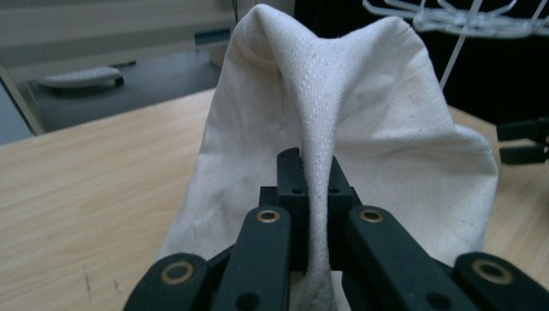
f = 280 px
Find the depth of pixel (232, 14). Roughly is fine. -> Around 153 cm
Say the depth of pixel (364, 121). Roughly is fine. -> Around 16 cm
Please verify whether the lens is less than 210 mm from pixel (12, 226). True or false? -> False
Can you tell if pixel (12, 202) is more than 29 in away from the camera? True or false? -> False
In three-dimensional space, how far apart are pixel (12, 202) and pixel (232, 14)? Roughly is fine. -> Around 147 cm
